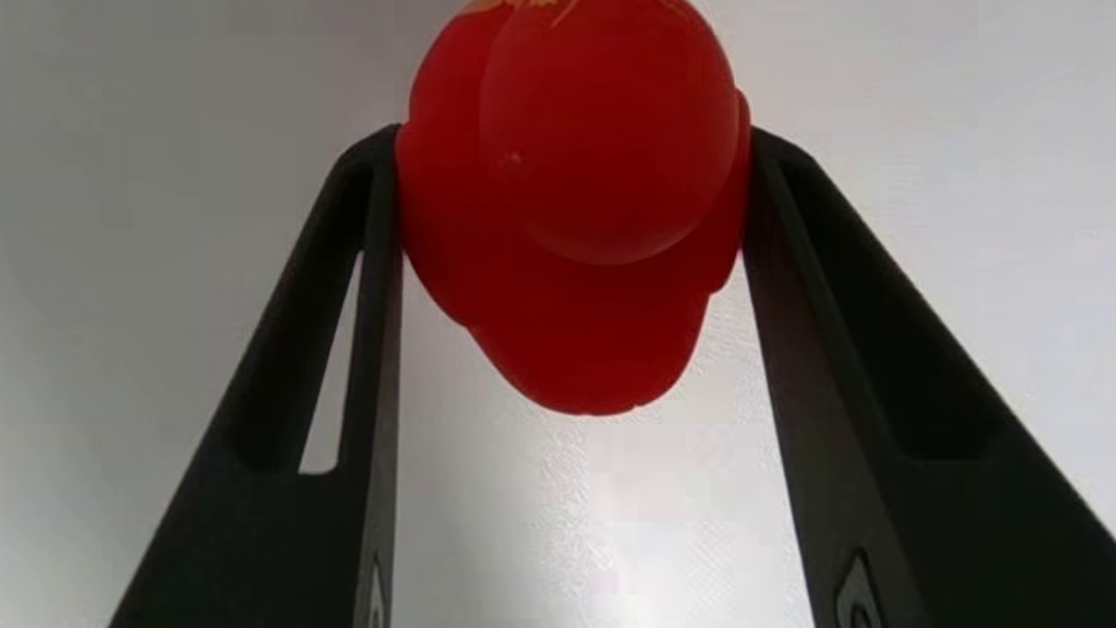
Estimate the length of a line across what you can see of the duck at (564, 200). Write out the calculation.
True size ~ 4.9 cm
Opposite edges: (444, 311), (724, 55)
Apparent size = sqrt((724 - 444)**2 + (311 - 55)**2) = 379 px
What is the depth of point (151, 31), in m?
0.14
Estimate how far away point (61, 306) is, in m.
0.15
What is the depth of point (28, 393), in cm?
14.9
